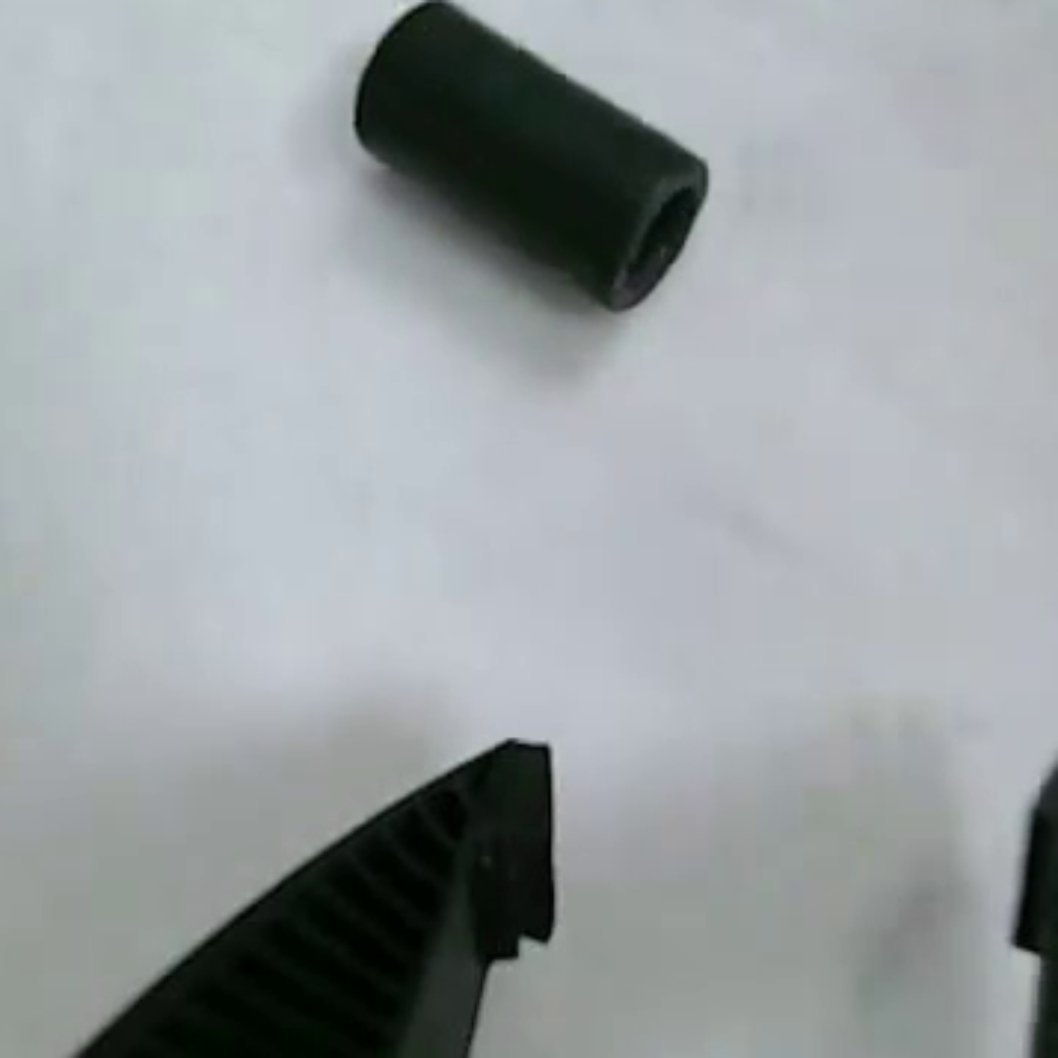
(1) For a two-finger grasp, how wide is the loose sleeve? Measure in centimeters.
Solution: 1.5 centimeters
(2) What is the longest measurement of the loose sleeve?
1: 3.7 centimeters
2: 7.0 centimeters
Solution: 1
